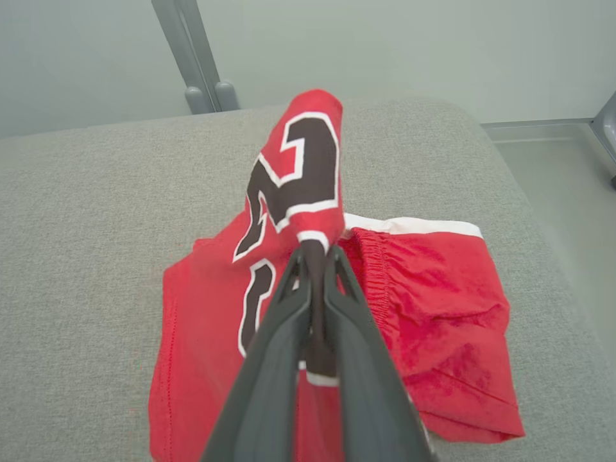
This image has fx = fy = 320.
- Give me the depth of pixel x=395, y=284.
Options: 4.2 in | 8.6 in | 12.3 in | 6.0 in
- 8.6 in
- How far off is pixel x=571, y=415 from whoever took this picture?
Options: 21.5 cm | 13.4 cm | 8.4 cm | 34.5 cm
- 21.5 cm
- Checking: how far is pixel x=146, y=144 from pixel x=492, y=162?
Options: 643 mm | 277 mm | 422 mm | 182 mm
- 422 mm
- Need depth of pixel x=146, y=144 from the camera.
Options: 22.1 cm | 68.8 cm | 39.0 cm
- 39.0 cm
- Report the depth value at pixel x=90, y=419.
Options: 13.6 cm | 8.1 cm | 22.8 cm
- 22.8 cm
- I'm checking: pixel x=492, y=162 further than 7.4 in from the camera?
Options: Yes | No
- Yes
